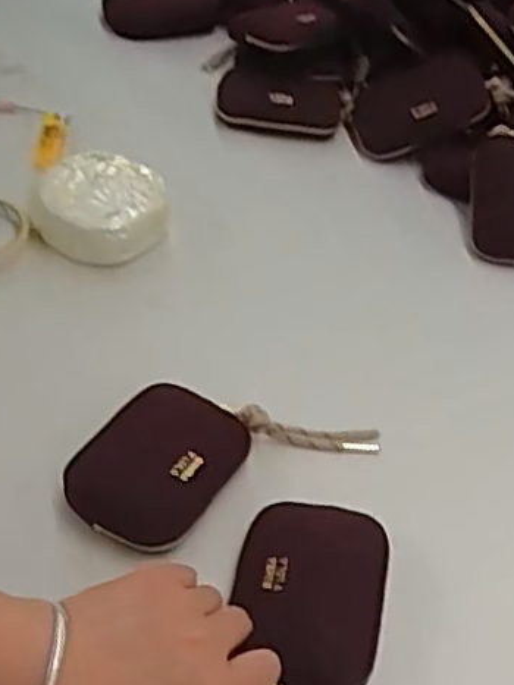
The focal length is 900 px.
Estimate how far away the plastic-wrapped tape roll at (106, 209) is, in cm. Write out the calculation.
Edge pixels: (28, 211), (168, 211)
True size ≈ 11.0 cm
Apparent size = 168 − 28 = 140 px
Depth = focal length × true size ÷ apparent size = 900 × 11.0 ÷ 140 = 70.7 cm
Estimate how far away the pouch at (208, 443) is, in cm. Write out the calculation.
Edge pixels: (125, 547), (376, 430)
True size ≈ 17.8 cm
Apparent size = √((376 − 125)² + (547 − 430)²) = 277 px
Depth = focal length × true size ÷ apparent size = 900 × 17.8 ÷ 277 = 57.8 cm
